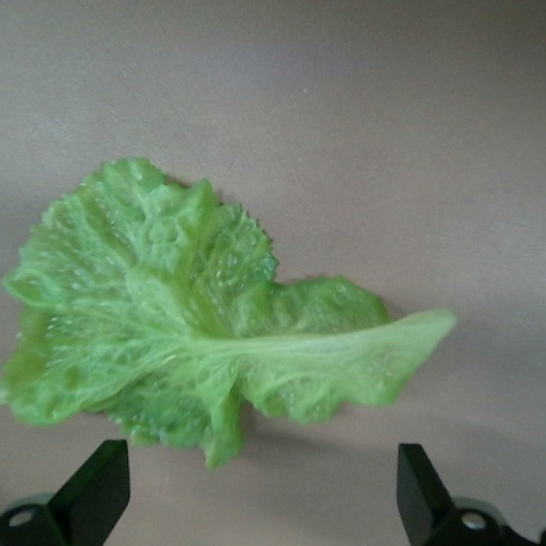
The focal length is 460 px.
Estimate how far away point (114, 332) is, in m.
0.18
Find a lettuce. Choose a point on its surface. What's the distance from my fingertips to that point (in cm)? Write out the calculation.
Where the fingertips would meet: at (267, 454), depth ≈ 16.4 cm
Lettuce: at (160, 323), depth ≈ 17.6 cm
Forward = object depth - fingertip depth = 17.6 - 16.4 = 1.2 cm
Right of the fingertips ≈ -4.1 cm
Down from the fingertips ≈ -4.6 cm
Straight-line distance = √(forward² + right² + down²) = √(1.2² + (-4.1)² + (-4.6)²) = 6.3 cm
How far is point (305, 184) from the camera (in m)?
0.19
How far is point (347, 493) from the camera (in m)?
0.20
